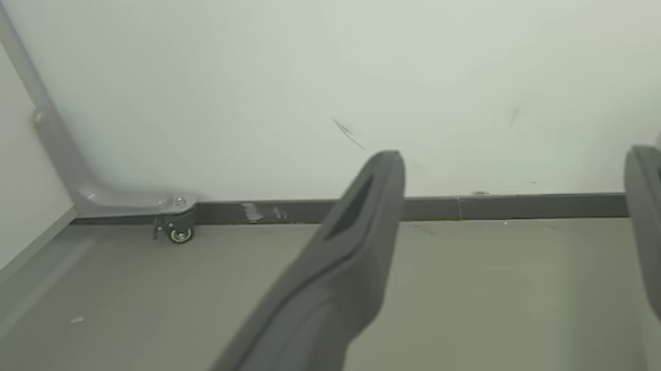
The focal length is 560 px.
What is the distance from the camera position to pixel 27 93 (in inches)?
42.66

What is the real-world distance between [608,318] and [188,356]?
594 mm

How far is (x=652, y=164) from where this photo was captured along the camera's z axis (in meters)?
0.09

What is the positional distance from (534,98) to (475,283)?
11.56 inches

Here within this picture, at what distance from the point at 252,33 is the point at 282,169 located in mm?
240

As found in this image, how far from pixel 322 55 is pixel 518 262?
435 mm

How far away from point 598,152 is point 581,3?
0.23m

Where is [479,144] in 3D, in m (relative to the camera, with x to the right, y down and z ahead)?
(0.231, -0.065, 0.860)

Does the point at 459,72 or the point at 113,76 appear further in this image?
the point at 113,76

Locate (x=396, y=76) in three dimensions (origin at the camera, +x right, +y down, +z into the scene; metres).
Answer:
(0.098, -0.165, 0.847)

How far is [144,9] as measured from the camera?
3.086ft

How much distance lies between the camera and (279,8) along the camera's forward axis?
85.7 cm

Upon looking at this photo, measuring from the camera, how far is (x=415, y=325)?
2.609 feet

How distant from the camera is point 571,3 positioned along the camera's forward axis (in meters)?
0.69

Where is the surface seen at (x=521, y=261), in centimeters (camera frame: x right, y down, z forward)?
(29.4, 11.9, 83.8)

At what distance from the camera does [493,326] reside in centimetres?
75.2

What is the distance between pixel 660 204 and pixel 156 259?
1.07 m

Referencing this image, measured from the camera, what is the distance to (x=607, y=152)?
2.569 feet

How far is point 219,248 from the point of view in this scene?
42.12 inches

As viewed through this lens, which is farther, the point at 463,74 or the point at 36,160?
the point at 36,160

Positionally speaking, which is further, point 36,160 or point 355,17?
point 36,160
